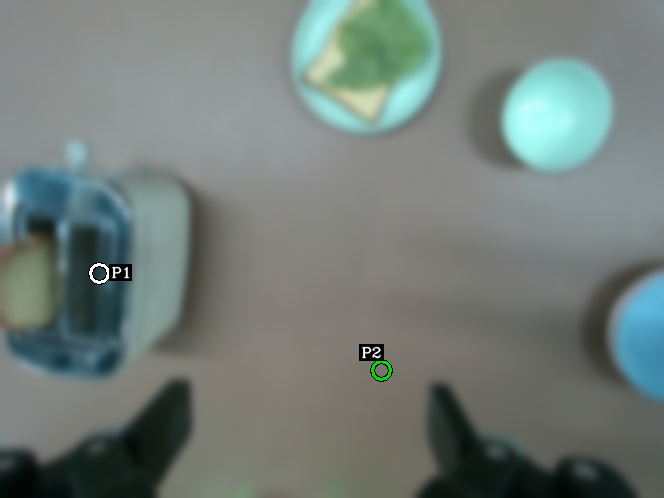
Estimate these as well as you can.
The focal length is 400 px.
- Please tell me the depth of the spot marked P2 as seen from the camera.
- about 647 mm
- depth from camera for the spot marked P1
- about 486 mm
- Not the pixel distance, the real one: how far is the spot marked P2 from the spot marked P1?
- about 429 mm
